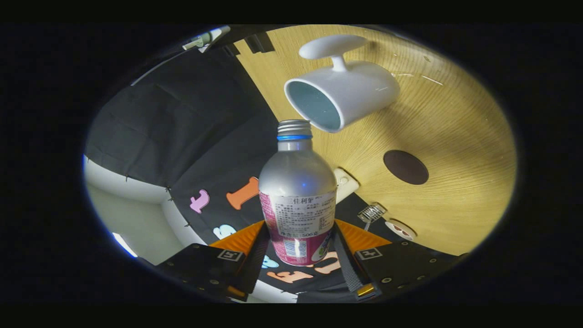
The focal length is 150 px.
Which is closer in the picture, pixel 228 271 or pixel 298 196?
pixel 228 271

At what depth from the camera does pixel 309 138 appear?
0.369 ft

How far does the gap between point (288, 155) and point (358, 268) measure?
0.099 m

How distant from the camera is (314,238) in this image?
110 mm

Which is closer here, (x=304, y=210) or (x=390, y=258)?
(x=390, y=258)

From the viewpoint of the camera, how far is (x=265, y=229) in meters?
0.130

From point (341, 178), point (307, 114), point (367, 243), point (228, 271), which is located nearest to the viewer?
point (228, 271)

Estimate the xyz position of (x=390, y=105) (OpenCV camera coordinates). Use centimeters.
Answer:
(12.1, -9.4, 14.4)

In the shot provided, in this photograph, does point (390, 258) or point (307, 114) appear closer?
point (390, 258)

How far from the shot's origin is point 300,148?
0.362 ft

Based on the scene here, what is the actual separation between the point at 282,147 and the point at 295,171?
26 mm

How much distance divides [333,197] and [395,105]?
15.1cm

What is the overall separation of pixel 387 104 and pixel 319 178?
126 millimetres

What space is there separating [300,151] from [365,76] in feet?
0.328

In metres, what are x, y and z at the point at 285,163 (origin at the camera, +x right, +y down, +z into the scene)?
(-0.006, -0.005, 0.106)

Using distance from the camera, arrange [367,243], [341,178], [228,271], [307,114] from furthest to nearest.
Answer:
1. [341,178]
2. [307,114]
3. [367,243]
4. [228,271]

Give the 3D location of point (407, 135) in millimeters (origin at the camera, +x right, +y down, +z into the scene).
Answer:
(153, -54, 155)

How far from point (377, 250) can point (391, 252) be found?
0.39 inches

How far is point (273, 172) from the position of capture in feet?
0.348

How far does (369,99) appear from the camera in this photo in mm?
105

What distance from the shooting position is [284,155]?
0.110m

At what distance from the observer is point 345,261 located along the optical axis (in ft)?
0.259

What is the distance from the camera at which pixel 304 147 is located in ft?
0.366
